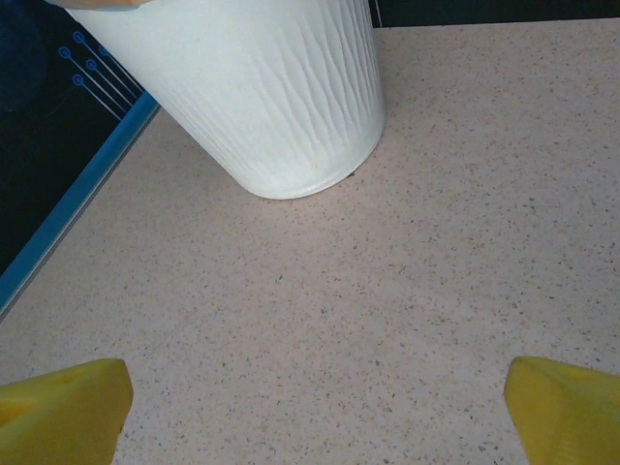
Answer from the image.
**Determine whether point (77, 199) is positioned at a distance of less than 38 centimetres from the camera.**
No

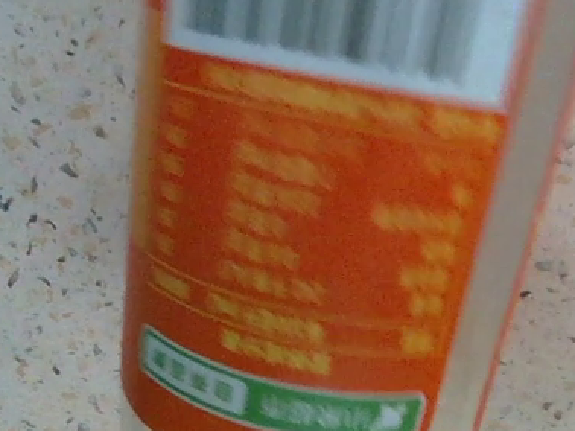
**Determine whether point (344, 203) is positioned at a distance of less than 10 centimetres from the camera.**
Yes

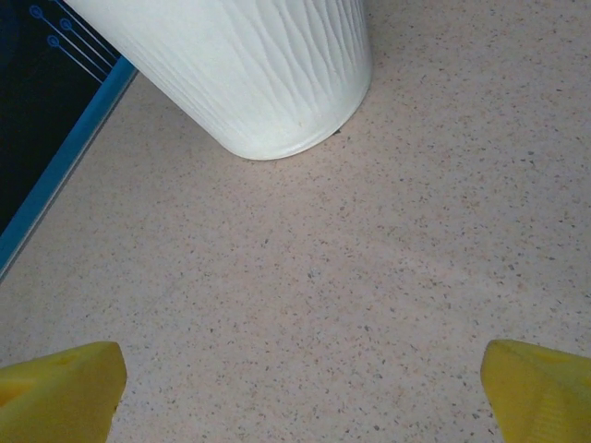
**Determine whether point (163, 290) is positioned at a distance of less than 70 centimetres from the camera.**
Yes

